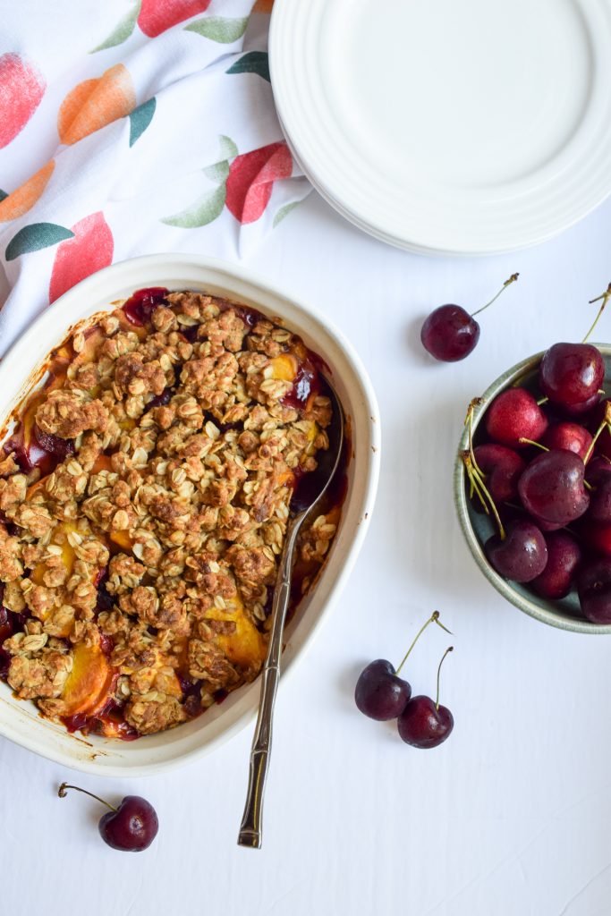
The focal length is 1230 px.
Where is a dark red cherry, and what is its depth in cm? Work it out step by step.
Location: (386, 683)
Endpoints: (365, 715), (436, 611)
Apparent size = sqrt((436 - 365)**2 + (715 - 611)**2) = 126 px
Physical size ~ 5.3 cm
Depth = focal length * physical size / apparent size = 1230 * 5.3 / 126 = 51.7 cm
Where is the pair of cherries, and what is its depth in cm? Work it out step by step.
Location: (400, 700)
Endpoints: (377, 660), (437, 745)
Apparent size = sqrt((437 - 377)**2 + (745 - 660)**2) = 104 px
Physical size ~ 4.4 cm
Depth = focal length * physical size / apparent size = 1230 * 4.4 / 104 = 52.0 cm
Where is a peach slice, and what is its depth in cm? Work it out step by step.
Location: (86, 682)
Endpoints: (78, 714), (97, 646)
Apparent size = sqrt((97 - 78)**2 + (714 - 646)**2) = 71 px
Physical size ~ 2.8 cm
Depth = focal length * physical size / apparent size = 1230 * 2.8 / 71 = 48.5 cm
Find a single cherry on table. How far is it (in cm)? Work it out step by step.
Location: (123, 821)
Endpoints: (60, 787), (154, 837)
Apparent size = sqrt((154 - 60)**2 + (837 - 787)**2) = 106 px
Physical size ~ 4.4 cm
Depth = focal length * physical size / apparent size = 1230 * 4.4 / 106 = 51.1 cm
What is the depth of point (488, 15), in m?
0.544
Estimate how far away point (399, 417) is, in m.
0.542
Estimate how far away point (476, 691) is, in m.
0.536
